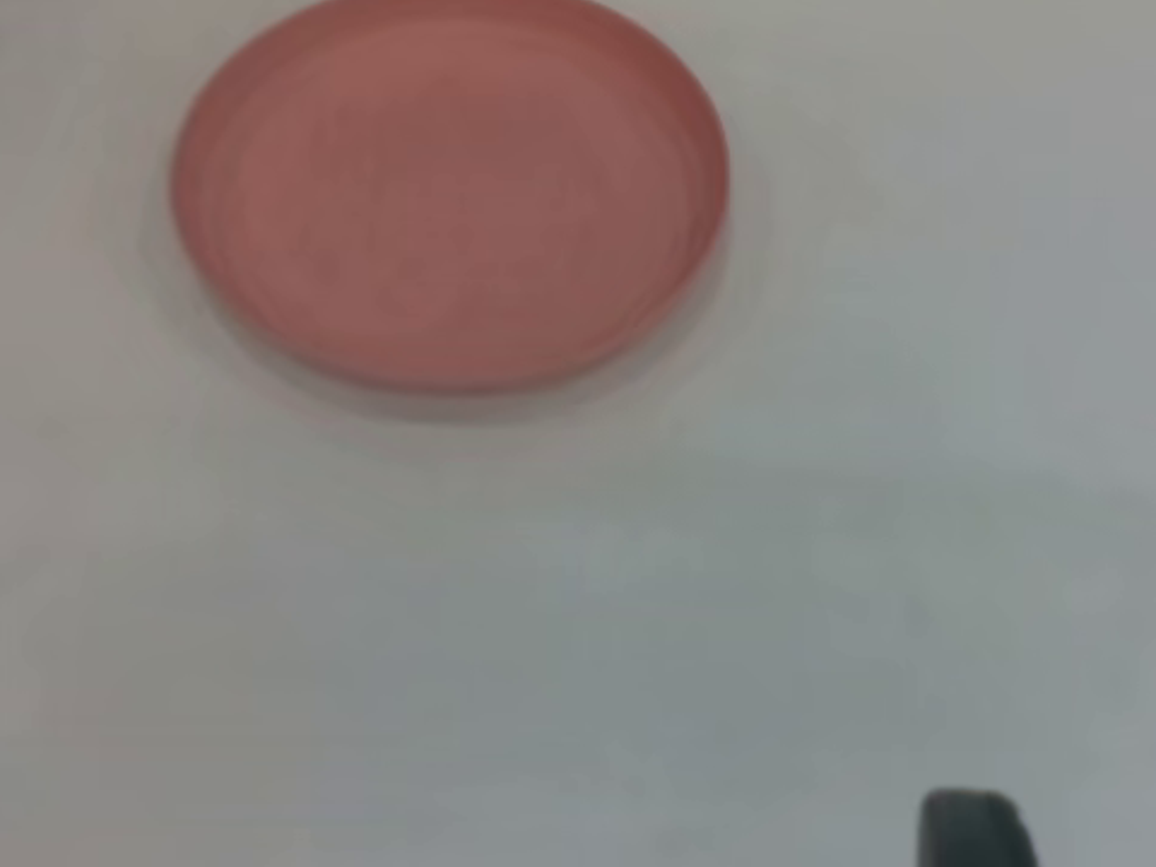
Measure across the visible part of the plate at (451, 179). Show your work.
Real size ≈ 20.7 cm
Edge pixels: (172, 185), (728, 185)
Apparent size = 728 - 172 = 556 px
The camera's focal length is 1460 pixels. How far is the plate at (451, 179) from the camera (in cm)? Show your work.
Depth = focal length · real size / apparent size = 1460 · 20.7 / 556 = 54.4 cm
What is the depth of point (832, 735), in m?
0.458
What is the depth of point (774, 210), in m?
0.571
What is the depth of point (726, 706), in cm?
46.1
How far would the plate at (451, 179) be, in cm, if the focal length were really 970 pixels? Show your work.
Depth = focal length · real size / apparent size = 970 · 20.7 / 556 = 36.1 cm
